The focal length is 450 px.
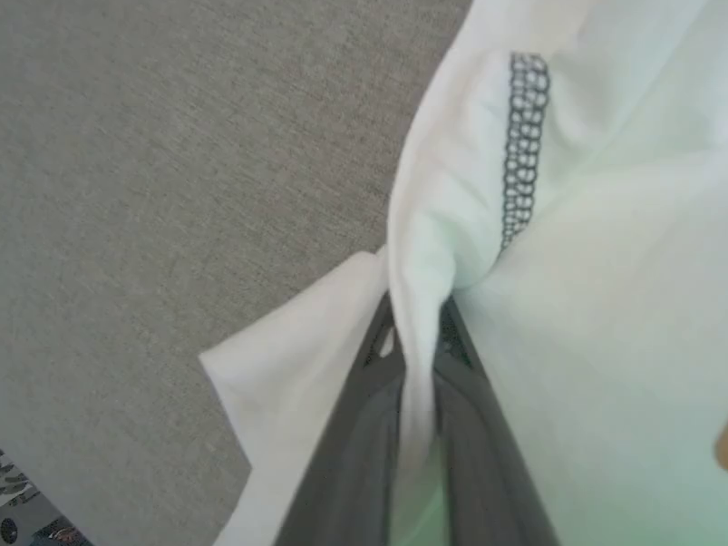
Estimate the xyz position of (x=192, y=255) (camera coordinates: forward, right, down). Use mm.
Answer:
(137, -50, -5)

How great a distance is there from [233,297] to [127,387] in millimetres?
50

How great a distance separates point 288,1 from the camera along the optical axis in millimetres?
129

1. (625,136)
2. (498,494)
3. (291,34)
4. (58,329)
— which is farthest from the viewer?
(58,329)

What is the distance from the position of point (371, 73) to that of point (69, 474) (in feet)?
0.545

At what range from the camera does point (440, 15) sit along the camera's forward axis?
113 millimetres

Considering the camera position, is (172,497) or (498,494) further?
(172,497)

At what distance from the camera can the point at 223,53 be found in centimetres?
13.6

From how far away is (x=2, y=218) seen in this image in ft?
0.562

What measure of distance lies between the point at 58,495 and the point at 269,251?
0.402 ft

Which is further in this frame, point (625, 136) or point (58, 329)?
point (58, 329)

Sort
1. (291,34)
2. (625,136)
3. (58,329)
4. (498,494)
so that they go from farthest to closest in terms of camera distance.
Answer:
(58,329)
(291,34)
(625,136)
(498,494)

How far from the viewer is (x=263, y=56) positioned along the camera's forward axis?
13.1cm

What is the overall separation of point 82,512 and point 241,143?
0.137 m

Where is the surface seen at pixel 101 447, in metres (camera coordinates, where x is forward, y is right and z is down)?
(0.153, -0.085, 0.057)

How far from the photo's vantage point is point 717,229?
0.098m

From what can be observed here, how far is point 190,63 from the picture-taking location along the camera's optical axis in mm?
140

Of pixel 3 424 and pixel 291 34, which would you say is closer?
pixel 291 34

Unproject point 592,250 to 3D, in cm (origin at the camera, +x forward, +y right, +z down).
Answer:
(10.3, 5.5, -0.5)

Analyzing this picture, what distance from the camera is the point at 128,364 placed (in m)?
0.146

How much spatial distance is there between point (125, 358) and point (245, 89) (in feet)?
0.300

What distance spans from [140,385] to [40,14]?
14.6cm

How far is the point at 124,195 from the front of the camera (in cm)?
14.7
